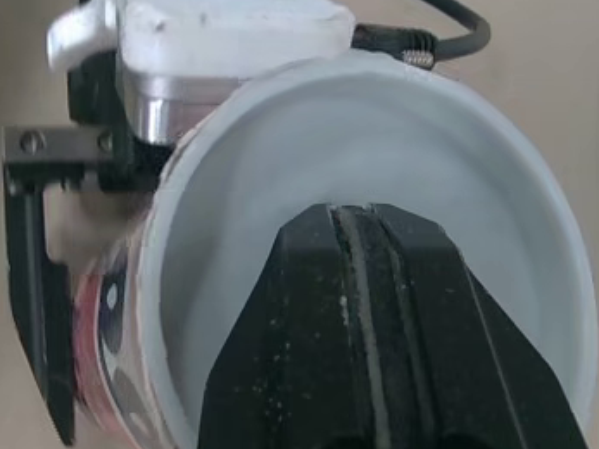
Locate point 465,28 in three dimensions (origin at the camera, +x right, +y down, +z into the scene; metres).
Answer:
(0.071, -0.084, 0.286)

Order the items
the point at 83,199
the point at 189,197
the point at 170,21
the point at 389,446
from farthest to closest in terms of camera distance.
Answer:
1. the point at 83,199
2. the point at 170,21
3. the point at 189,197
4. the point at 389,446

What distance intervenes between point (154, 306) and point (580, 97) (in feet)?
0.92

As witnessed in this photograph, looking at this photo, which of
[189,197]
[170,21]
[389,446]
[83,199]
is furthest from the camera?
[83,199]

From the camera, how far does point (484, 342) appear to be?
6.5cm

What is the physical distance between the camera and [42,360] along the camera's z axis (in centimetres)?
18.5

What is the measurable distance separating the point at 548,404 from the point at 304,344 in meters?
0.02

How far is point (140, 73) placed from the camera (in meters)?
0.13

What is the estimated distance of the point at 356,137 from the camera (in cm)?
10.3

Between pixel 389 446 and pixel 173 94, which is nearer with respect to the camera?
pixel 389 446

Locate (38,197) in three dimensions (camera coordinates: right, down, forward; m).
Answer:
(-0.069, -0.007, 0.179)

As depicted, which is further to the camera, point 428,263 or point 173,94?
point 173,94

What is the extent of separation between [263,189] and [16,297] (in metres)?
0.11

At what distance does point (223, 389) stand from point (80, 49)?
13.7 cm

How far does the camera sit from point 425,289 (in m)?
0.07

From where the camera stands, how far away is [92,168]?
0.18 meters

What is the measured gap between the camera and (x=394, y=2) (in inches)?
10.67

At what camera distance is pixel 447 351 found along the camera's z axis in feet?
0.21

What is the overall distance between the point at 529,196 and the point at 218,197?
0.05m

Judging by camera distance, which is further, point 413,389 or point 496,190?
point 496,190

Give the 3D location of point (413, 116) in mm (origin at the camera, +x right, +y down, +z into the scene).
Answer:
(17, -16, 102)

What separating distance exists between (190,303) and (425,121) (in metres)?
0.04

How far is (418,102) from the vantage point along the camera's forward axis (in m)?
0.10
